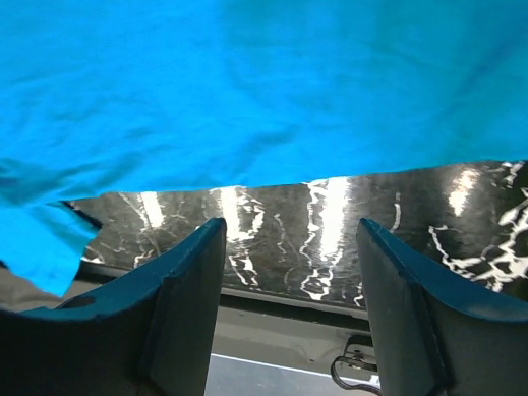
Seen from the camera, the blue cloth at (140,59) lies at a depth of 21cm.
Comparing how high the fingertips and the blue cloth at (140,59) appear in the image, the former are lower.
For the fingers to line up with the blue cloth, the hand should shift 8cm to the left.
